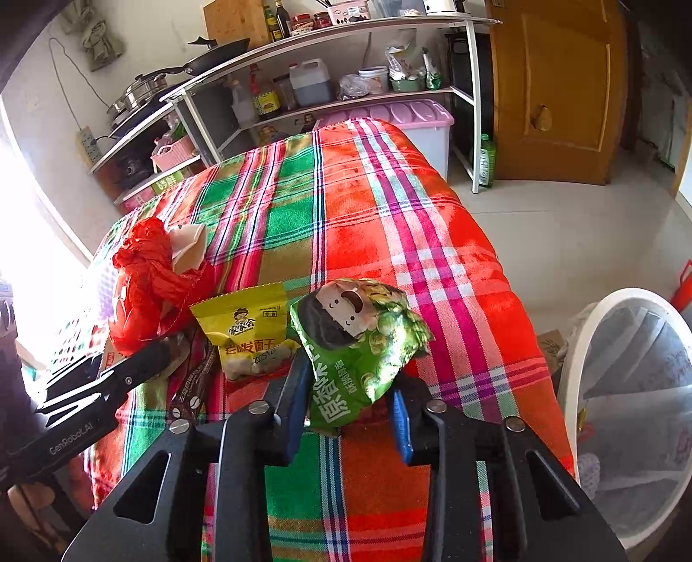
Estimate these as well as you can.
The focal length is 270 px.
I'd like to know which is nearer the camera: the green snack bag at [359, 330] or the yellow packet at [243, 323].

the green snack bag

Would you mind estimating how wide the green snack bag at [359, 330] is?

1.8 in

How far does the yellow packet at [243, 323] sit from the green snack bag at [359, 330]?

2.6 in

